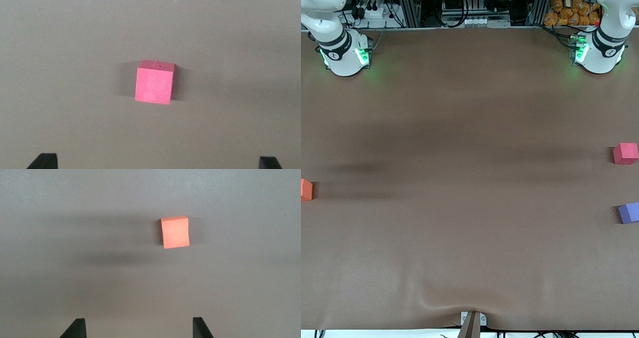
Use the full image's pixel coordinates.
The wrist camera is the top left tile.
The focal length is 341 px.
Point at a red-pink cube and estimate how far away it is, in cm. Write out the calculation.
Position in the image: (156, 82)
Endpoints: (152, 102), (157, 61)
Span in the image = sqrt((157 - 152)^2 + (102 - 61)^2) = 41 px
Physical span ≈ 7.3 cm
Depth = focal length * physical span / span in the image = 341 * 7.3 / 41 = 60.7 cm
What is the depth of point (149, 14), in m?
0.614
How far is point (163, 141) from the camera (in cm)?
65.6
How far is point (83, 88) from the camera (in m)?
0.642
